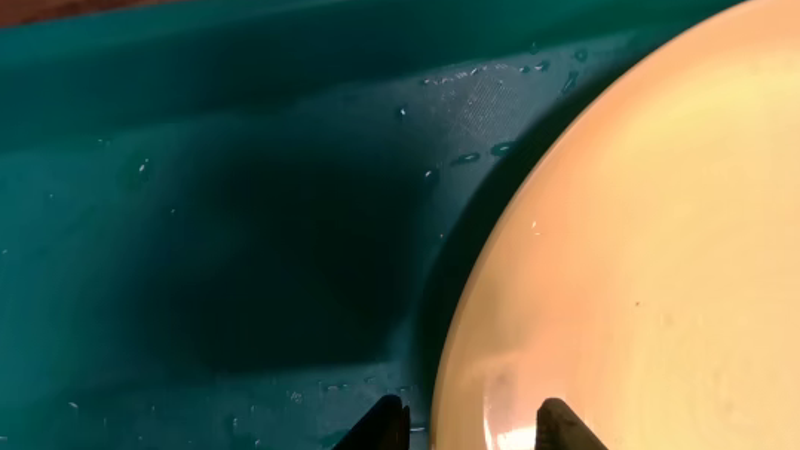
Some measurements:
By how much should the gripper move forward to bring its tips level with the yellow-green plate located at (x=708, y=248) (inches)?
1.2 inches

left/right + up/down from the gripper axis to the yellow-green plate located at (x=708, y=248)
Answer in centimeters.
right by 5.6 centimeters, then up by 2.3 centimeters

